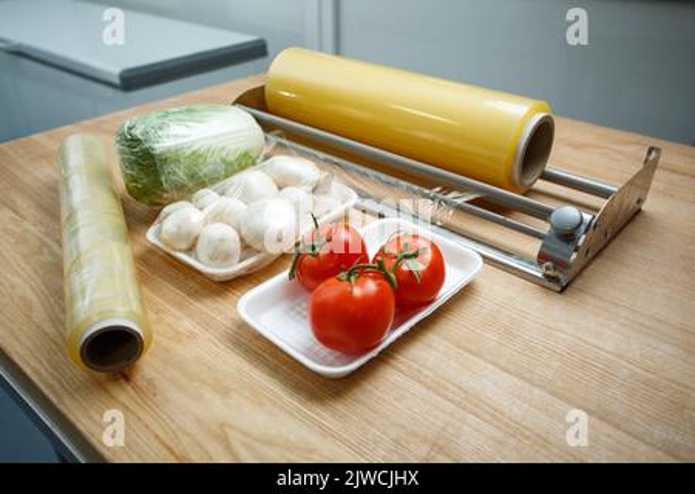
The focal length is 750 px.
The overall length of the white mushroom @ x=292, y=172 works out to 6.5 centimeters.
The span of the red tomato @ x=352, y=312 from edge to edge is 7.5 centimeters.
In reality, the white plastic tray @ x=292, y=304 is 12.1 centimeters wide.
